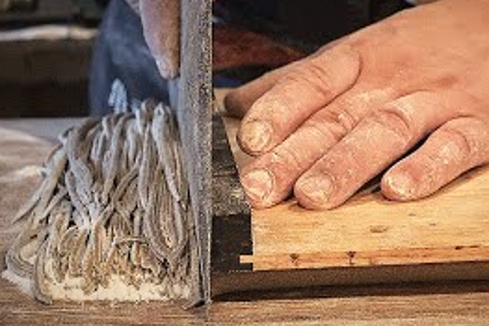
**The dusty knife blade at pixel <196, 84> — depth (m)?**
1.070 m.

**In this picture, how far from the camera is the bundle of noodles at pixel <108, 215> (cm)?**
112.2 cm.

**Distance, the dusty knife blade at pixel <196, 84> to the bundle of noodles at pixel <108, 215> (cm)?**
11.1 cm.

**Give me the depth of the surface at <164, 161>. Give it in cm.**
118.8 cm.

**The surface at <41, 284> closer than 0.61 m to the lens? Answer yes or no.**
No.

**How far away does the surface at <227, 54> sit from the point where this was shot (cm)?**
147.3 cm.

